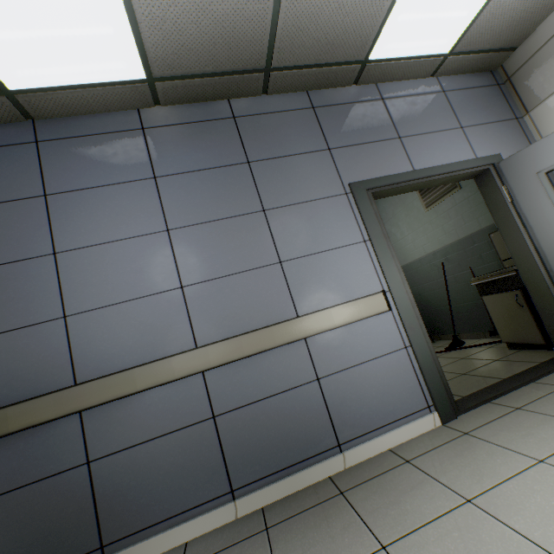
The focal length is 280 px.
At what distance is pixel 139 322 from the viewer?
2039 mm

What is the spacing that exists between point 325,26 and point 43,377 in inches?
133

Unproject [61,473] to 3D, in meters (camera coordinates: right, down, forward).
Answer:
(-1.37, 1.24, 1.75)

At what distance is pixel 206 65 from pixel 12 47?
49.1 inches

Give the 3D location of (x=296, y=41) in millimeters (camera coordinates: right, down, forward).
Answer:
(162, -1952, 2301)

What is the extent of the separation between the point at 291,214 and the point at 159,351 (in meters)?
1.54

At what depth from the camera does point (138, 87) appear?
2271 millimetres

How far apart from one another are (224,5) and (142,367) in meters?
2.56

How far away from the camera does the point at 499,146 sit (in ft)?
10.1

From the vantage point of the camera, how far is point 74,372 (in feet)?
6.22

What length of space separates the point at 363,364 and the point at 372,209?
1.40 meters

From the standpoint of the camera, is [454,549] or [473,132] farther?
[473,132]

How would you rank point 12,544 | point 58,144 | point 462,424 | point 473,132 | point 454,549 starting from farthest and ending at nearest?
point 473,132 > point 58,144 > point 462,424 > point 12,544 > point 454,549

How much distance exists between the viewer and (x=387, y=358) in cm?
229

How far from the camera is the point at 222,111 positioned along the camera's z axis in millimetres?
2596

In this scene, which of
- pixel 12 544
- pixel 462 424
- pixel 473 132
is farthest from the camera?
pixel 473 132

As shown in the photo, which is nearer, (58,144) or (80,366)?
(80,366)

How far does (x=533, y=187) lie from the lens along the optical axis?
8.82 feet

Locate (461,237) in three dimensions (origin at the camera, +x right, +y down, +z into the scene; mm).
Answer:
(2922, -623, 4379)

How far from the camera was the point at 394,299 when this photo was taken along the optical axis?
2.39 m

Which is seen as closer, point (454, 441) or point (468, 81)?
point (454, 441)

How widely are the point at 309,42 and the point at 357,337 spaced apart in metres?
2.51

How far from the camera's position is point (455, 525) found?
1.28 meters
